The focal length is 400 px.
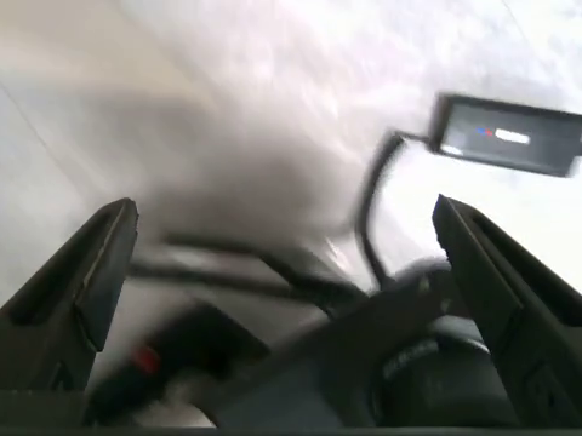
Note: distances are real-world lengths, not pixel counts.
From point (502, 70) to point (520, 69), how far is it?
19mm

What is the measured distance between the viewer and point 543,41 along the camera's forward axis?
1.440 ft

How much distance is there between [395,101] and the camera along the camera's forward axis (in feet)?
1.499

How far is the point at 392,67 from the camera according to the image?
449 millimetres

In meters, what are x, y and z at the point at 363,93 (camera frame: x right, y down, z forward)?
(0.081, -0.142, 0.458)

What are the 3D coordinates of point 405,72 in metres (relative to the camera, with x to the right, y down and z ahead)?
(0.126, -0.162, 0.449)

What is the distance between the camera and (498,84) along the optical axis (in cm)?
44.7

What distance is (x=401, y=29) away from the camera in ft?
1.436

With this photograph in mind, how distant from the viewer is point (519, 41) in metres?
0.438

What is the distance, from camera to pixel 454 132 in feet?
1.473

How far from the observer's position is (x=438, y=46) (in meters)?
0.441

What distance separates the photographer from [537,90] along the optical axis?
447mm

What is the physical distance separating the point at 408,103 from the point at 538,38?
0.145m

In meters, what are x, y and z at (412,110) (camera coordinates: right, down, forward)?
(0.135, -0.121, 0.456)
